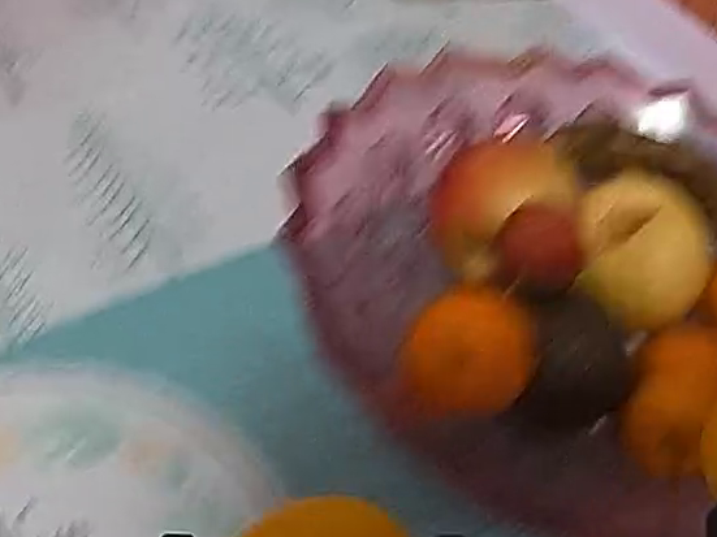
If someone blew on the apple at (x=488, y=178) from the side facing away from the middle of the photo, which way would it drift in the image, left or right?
left
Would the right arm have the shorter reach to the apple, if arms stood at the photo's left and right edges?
yes
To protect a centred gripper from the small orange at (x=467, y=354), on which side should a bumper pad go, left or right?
right
